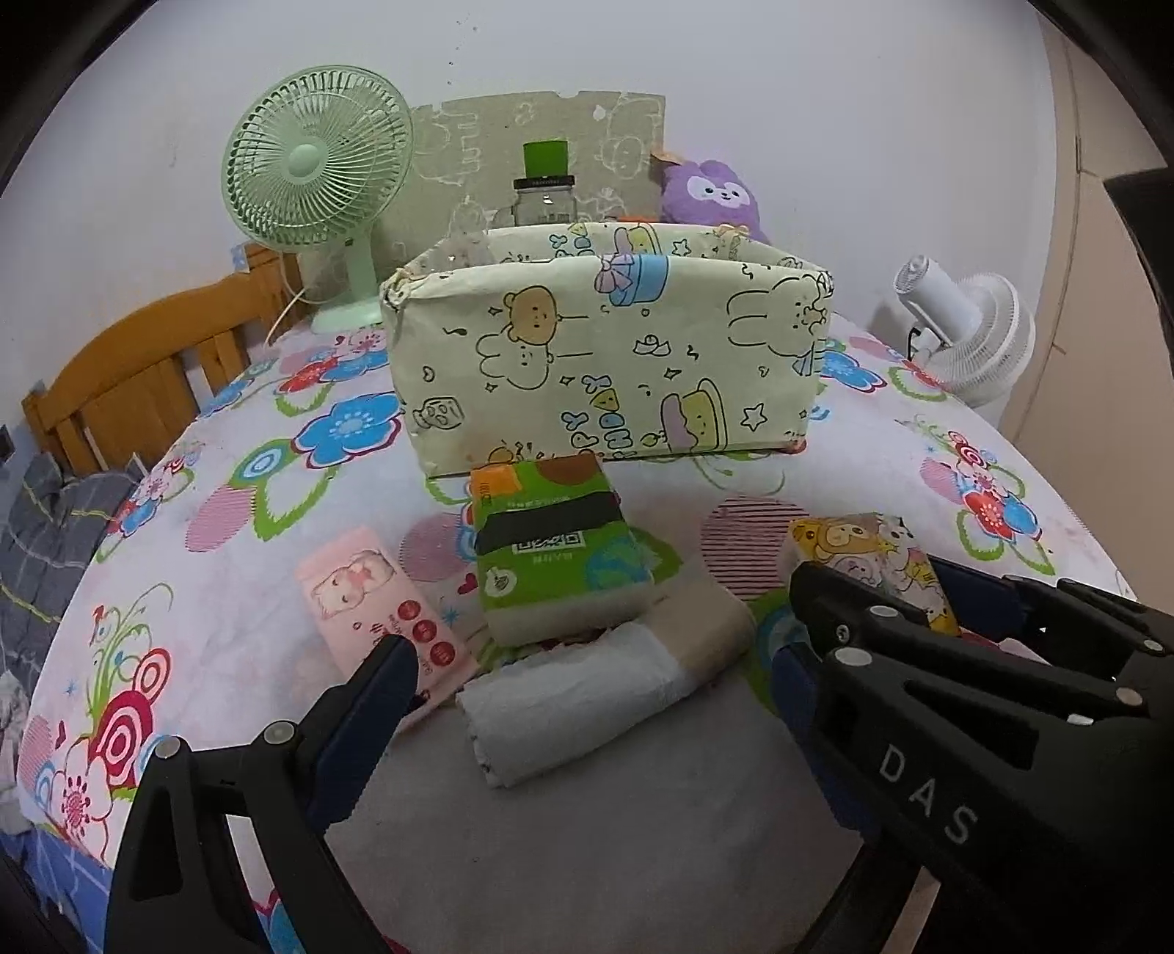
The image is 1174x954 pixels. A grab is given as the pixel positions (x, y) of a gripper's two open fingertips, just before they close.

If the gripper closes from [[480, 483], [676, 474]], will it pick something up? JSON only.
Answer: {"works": false, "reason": "slips"}

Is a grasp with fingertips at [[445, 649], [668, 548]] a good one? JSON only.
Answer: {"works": true}

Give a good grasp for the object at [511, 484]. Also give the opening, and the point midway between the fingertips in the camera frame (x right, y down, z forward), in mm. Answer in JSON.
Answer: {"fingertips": [[470, 595], [717, 566]], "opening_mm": 90, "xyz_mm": [2, 25, 158]}

